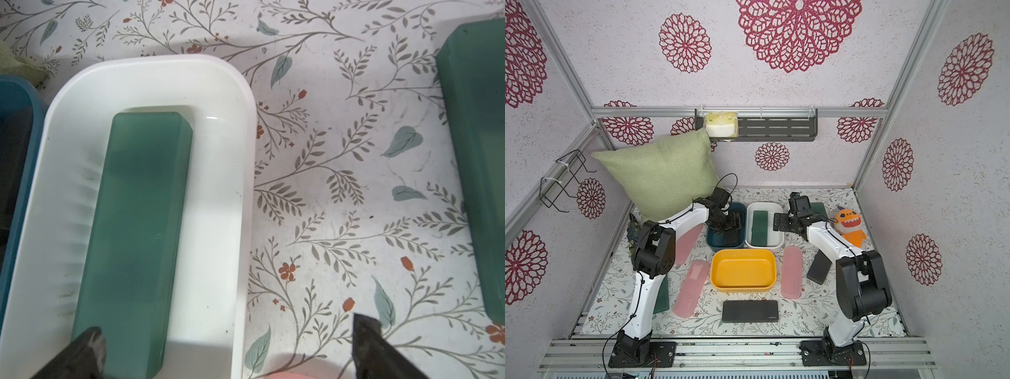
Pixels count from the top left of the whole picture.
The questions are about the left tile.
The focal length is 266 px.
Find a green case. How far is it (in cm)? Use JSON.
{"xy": [139, 228], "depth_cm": 21.2}
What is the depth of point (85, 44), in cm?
30.3
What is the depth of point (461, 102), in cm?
19.4
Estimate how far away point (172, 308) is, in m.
0.220
